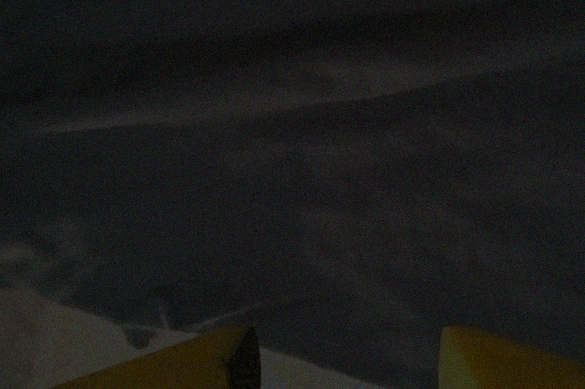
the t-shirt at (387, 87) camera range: 19.2 centimetres
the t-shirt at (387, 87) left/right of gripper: right
